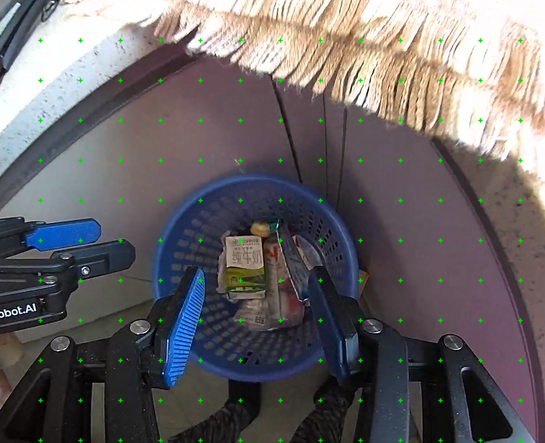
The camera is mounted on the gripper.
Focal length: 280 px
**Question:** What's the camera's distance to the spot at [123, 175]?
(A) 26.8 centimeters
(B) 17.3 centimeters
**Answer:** A

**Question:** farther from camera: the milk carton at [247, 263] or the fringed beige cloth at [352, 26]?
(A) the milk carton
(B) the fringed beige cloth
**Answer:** A

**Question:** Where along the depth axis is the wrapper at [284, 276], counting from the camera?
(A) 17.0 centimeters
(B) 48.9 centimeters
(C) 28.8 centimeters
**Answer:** B

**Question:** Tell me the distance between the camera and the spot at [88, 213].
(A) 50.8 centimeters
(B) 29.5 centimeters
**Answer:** B

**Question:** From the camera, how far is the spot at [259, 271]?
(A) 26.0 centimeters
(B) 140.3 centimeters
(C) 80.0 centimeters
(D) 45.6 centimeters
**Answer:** D

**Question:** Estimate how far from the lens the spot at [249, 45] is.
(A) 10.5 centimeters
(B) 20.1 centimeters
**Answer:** A

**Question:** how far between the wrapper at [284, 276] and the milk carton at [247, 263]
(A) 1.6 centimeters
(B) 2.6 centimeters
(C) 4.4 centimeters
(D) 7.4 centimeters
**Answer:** D

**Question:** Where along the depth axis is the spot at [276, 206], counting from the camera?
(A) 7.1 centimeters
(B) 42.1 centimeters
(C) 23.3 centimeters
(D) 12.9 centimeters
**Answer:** B

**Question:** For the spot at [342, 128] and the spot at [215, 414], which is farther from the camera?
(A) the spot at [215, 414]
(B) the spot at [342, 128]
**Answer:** A

